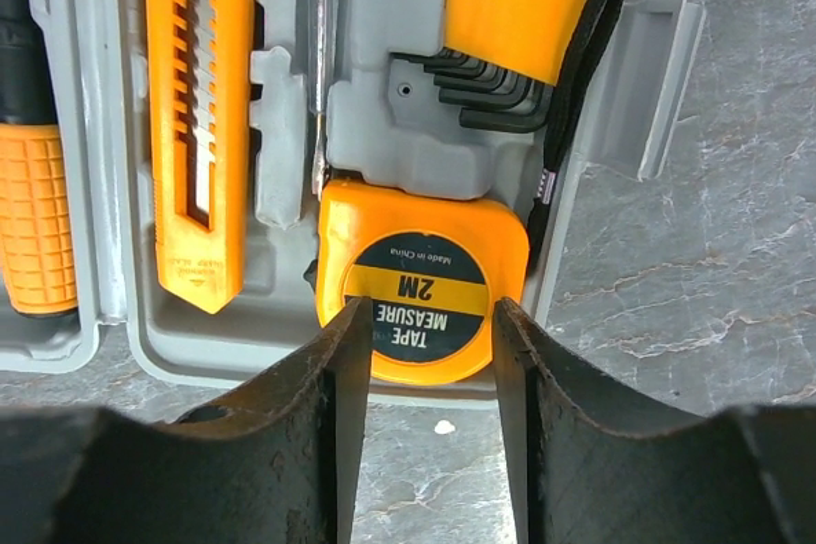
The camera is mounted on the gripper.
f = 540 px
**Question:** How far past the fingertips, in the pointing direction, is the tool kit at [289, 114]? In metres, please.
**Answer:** About 0.036 metres.

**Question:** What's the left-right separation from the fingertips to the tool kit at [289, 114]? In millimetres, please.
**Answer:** Left by 36 millimetres.

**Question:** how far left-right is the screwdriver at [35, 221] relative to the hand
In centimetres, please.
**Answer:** Left by 10.4 centimetres.

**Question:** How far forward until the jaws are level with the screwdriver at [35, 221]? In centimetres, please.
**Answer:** About 1.4 centimetres.

